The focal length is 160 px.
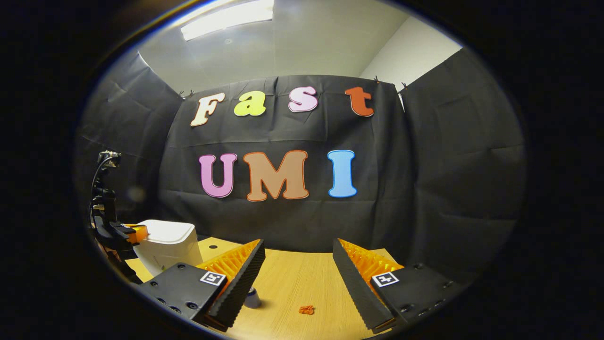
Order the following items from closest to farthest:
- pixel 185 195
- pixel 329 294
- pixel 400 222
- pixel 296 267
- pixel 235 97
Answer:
pixel 329 294, pixel 296 267, pixel 400 222, pixel 185 195, pixel 235 97

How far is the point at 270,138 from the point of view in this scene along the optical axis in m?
0.908

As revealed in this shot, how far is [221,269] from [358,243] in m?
0.863

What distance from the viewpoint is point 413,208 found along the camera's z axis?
0.760 metres

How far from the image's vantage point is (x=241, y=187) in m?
0.873

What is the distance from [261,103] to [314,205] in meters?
0.909

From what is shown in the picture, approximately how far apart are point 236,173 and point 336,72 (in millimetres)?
2062

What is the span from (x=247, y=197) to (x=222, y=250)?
1.262ft

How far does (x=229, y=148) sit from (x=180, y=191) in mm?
519

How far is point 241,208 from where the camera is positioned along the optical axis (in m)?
0.855

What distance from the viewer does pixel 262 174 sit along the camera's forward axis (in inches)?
33.83

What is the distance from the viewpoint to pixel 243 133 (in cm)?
93.9

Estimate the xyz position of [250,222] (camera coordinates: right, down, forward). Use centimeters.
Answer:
(-27.5, 24.9, 85.4)

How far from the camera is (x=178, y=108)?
1.034 m

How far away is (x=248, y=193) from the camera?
2.838 feet

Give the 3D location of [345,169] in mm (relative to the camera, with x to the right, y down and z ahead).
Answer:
(270, -101, 848)

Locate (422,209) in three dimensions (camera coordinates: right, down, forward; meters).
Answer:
(0.744, 0.170, 0.697)

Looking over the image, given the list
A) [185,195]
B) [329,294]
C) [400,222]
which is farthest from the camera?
[185,195]

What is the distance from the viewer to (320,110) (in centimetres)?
92.6

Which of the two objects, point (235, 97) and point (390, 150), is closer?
point (390, 150)

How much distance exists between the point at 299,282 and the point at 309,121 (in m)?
0.983

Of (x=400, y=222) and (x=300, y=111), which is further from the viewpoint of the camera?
(x=300, y=111)

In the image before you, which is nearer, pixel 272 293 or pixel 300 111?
pixel 272 293
